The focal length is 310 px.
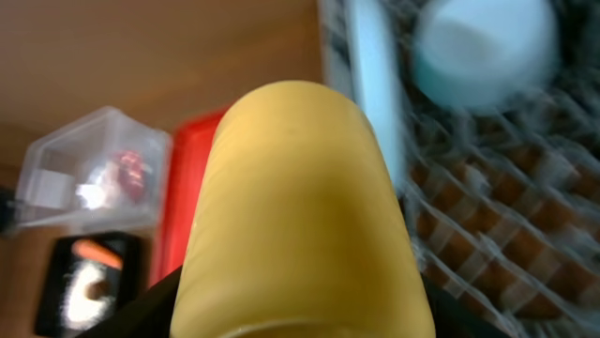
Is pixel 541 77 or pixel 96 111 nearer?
pixel 541 77

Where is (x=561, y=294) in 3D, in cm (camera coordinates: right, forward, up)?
(21.6, 24.6, -10.3)

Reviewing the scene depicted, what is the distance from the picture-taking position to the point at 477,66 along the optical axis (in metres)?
0.249

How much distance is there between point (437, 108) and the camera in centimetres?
33.0

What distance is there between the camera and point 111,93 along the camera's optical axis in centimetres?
69.8

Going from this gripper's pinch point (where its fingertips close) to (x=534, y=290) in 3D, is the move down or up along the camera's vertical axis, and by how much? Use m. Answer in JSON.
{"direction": "down", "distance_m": 0.069}

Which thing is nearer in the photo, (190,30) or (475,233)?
(475,233)

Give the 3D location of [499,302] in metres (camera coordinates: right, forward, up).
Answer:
(0.178, 0.265, -0.118)

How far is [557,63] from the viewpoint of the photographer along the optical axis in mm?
280

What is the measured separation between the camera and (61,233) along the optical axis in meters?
0.722

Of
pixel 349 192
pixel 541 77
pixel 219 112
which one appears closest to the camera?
pixel 349 192

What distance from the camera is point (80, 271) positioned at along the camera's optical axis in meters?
0.629

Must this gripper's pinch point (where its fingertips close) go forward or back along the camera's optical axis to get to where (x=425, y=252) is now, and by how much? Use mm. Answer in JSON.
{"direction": "forward", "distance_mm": 214}

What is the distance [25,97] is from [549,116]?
3.247ft

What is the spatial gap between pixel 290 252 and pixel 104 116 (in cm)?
60.4

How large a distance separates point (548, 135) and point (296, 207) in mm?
315

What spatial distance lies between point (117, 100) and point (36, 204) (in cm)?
28.2

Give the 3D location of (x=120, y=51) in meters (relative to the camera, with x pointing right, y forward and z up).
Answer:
(-0.331, 0.566, 0.220)

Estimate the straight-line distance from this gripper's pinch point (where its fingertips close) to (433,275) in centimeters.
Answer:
25.5

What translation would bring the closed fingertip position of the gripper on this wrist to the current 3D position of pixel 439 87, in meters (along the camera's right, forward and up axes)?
(0.131, 0.184, 0.109)

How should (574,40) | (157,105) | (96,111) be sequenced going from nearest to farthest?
1. (574,40)
2. (157,105)
3. (96,111)

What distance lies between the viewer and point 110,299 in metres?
0.554

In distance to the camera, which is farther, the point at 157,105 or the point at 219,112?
the point at 157,105

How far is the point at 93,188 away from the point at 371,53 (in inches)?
24.03

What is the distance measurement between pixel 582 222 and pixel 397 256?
0.282 m

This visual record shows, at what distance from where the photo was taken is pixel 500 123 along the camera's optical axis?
301 millimetres

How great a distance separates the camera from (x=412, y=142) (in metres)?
0.342
